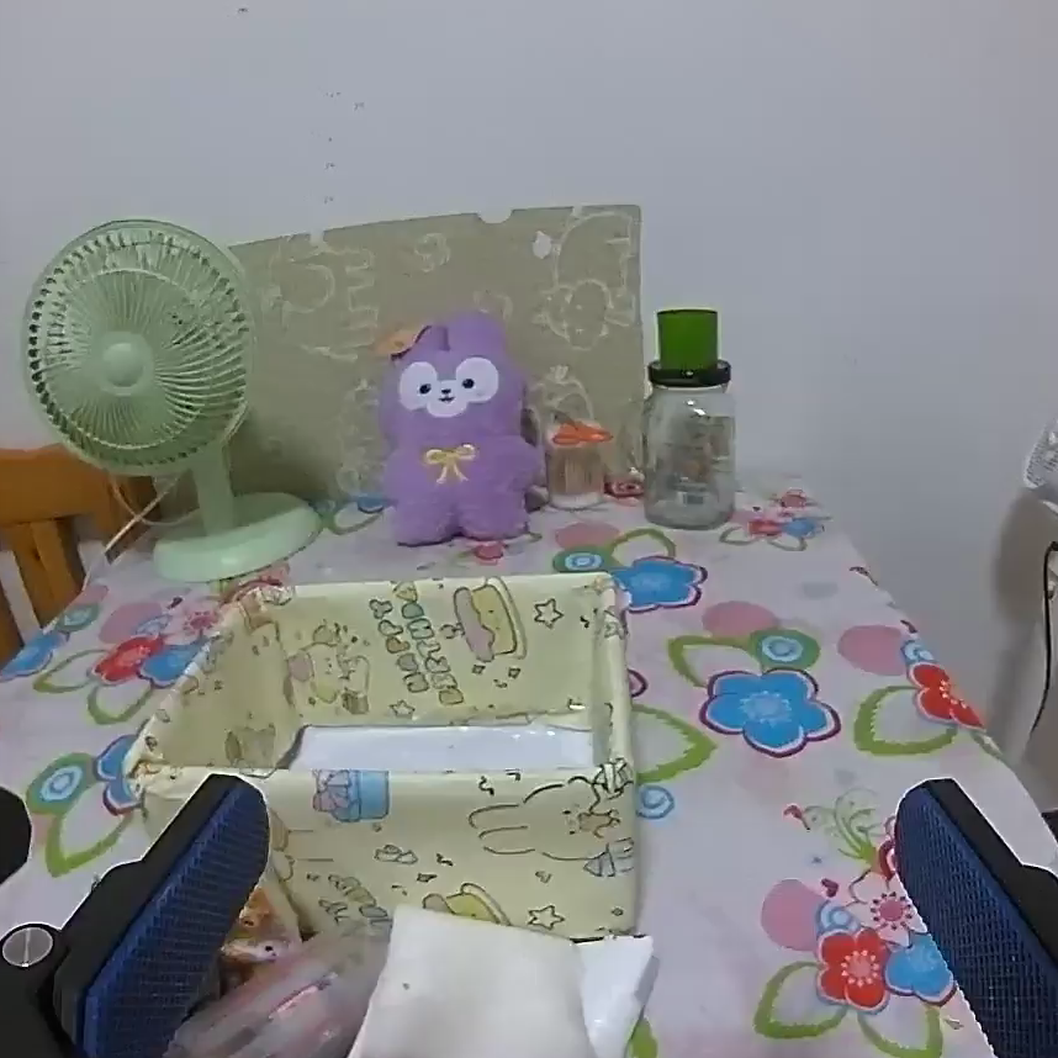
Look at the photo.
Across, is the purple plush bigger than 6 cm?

Yes.

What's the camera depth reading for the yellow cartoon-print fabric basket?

26.4 cm.

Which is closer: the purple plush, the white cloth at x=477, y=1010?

The white cloth.

